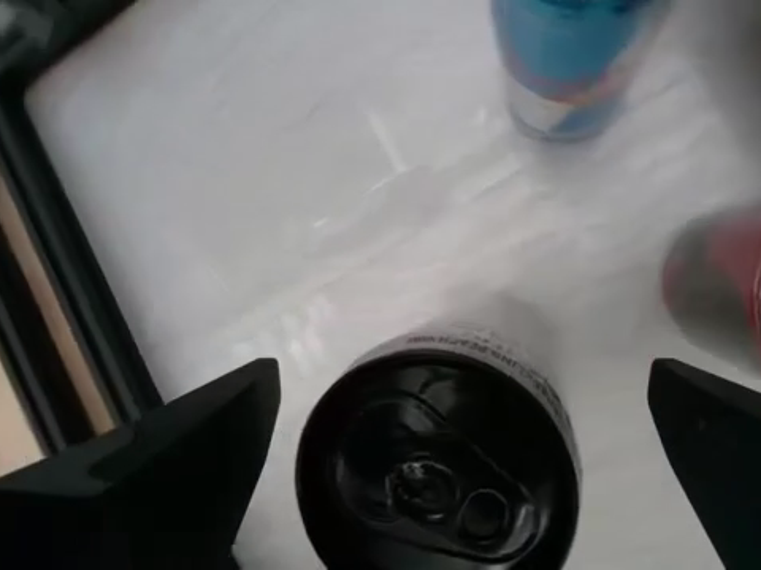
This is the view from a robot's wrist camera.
Q: Pushing it away from the image centre, which direction does the blue can located at (574, 41) go: right or left?
A: Right.
Q: Which of the blue can located at (574, 41) or the black-topped can located at (436, 477) would come nearer the other if slid leftward in the camera's view?
A: The blue can.
